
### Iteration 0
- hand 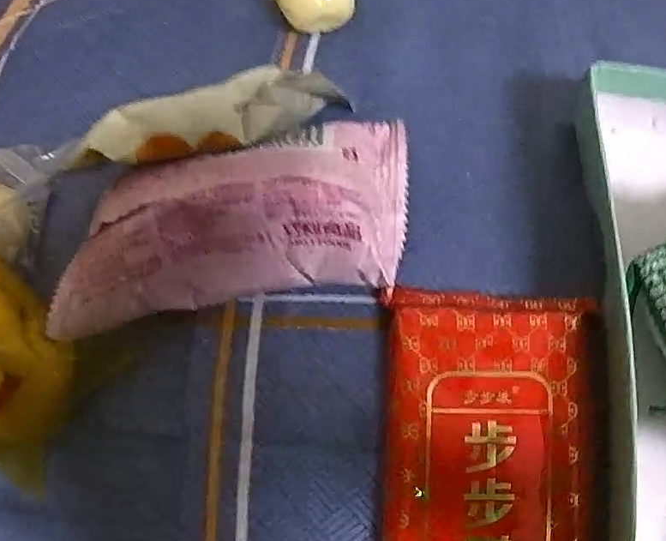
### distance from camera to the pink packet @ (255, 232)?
I'd estimate 135 mm.

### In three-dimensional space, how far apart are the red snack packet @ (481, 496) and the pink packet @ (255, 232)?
Roughly 88 mm.


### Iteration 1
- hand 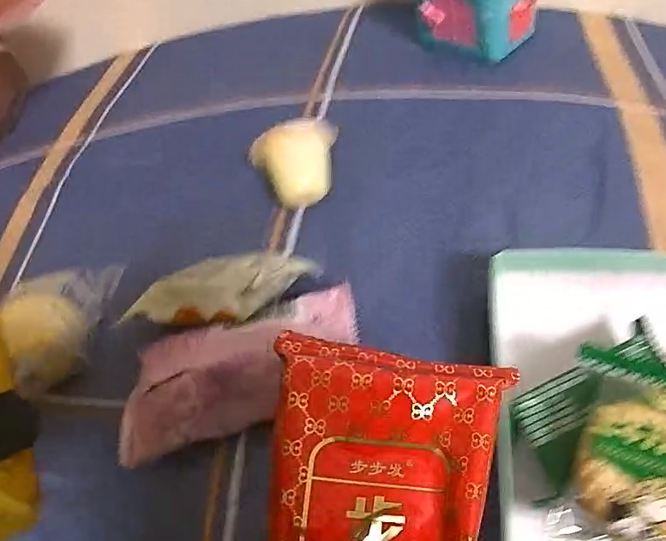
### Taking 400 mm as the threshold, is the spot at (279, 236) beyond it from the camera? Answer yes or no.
no

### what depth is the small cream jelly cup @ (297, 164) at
The small cream jelly cup @ (297, 164) sits about 282 mm away.

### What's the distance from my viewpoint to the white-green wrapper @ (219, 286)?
About 220 mm from the camera.


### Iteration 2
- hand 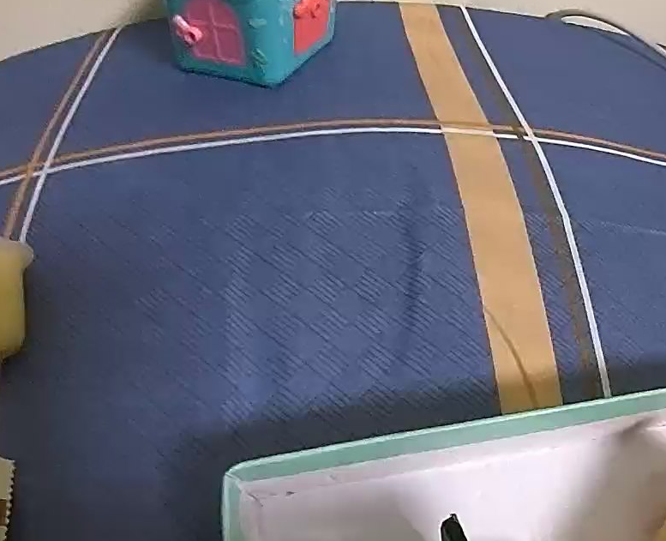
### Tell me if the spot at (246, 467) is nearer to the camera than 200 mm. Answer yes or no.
yes

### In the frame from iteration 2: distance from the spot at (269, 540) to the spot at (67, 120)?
approx 247 mm

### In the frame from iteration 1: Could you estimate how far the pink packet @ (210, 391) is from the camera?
The pink packet @ (210, 391) sits about 203 mm away.

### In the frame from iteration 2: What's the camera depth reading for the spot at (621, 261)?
The depth is 209 mm.

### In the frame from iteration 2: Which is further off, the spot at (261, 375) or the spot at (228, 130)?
The farther one is the spot at (228, 130).

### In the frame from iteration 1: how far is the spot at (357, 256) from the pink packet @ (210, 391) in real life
Approximately 104 mm.

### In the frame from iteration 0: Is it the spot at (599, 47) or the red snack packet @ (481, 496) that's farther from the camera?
The spot at (599, 47), by depth.

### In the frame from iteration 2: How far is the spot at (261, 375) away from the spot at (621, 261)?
approx 160 mm

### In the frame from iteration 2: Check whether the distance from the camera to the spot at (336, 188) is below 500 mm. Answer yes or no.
yes

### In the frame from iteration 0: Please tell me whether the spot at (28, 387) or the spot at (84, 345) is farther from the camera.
The spot at (84, 345).

